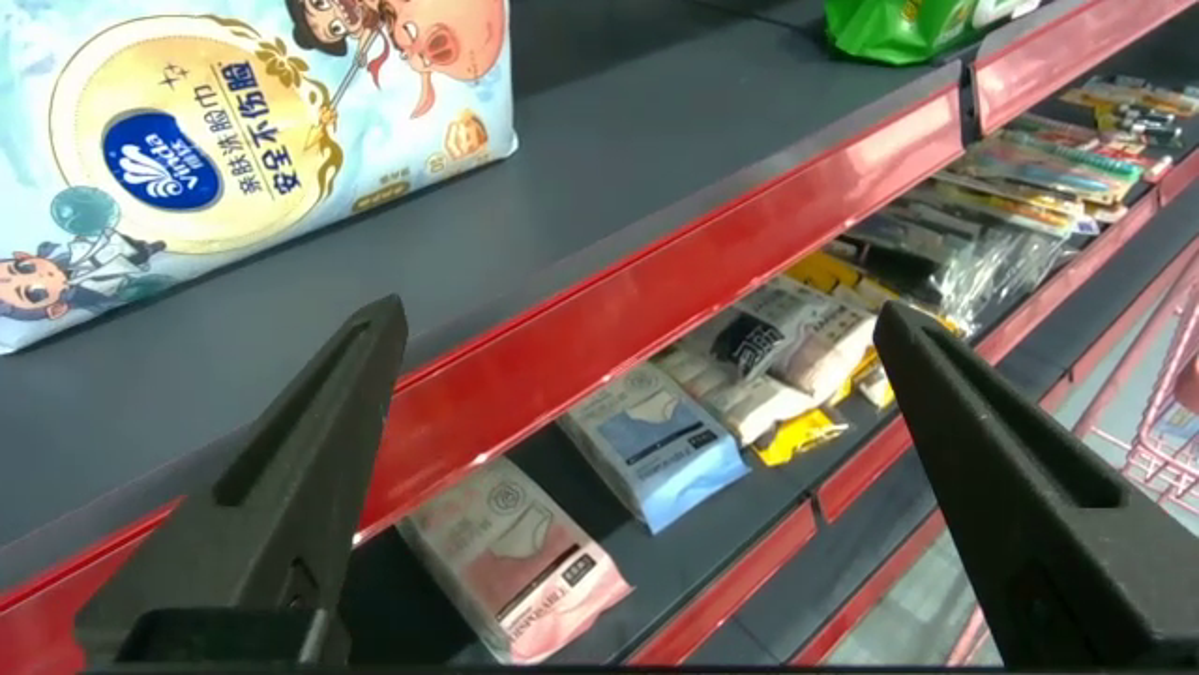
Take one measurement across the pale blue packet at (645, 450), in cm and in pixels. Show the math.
Actual size ≈ 12.4 cm
Edges: (607, 481), (701, 407)
Apparent size = √((701 - 607)² + (481 - 407)²) = 120 px
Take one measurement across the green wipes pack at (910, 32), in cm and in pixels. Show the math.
Actual size ≈ 7.4 cm
Edges: (828, 32), (971, 32)
Apparent size = 971 - 828 = 143 px
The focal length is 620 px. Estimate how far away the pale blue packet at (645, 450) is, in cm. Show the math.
Depth = focal length · actual size / apparent size = 620 · 12.4 / 120 = 64.1 cm
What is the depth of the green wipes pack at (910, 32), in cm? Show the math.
Depth = focal length · actual size / apparent size = 620 · 7.4 / 143 = 32.1 cm
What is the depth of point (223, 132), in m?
0.203
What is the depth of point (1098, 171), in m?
0.939
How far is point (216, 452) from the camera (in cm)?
17.6
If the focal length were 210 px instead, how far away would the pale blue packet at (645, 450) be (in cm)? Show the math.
Depth = focal length · actual size / apparent size = 210 · 12.4 / 120 = 21.7 cm
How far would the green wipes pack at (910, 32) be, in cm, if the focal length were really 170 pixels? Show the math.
Depth = focal length · actual size / apparent size = 170 · 7.4 / 143 = 8.8 cm
